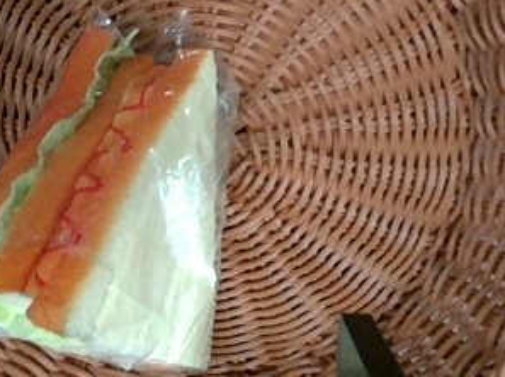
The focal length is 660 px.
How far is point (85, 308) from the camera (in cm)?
16.1
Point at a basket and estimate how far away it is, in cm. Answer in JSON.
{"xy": [448, 38], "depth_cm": 24.7}
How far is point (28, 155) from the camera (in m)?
0.202
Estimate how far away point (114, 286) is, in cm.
17.4
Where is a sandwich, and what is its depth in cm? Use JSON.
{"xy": [102, 208], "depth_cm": 18.1}
